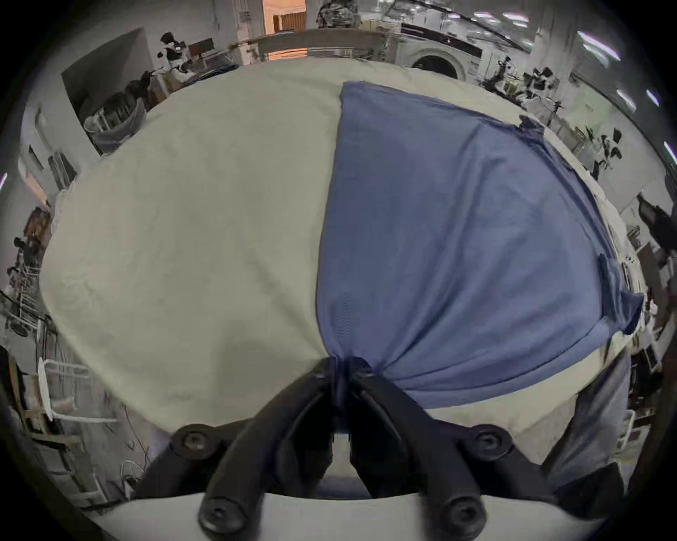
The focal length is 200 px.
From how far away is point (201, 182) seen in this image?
16.3 cm

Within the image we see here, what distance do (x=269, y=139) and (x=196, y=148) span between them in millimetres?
106

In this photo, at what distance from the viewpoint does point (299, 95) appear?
24.5 centimetres

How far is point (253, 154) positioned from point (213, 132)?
0.108 meters

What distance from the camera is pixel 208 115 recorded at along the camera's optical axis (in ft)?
0.741

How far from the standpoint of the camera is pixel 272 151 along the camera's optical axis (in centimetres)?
18.0

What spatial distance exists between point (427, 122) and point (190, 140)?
1.143 ft

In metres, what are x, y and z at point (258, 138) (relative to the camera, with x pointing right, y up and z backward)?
(-0.093, 0.154, -0.188)

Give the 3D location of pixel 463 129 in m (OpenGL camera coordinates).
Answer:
(0.202, 0.229, -0.230)

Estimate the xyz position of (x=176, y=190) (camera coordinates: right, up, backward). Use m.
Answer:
(-0.173, 0.086, -0.158)

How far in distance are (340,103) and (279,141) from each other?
0.136 meters

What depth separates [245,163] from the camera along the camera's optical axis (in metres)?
0.173

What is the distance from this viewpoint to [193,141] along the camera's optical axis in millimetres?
192

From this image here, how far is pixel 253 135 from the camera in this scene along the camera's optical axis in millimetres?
190

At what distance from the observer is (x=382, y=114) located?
0.223m

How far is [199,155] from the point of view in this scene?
178 millimetres

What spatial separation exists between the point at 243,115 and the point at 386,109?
0.212 m
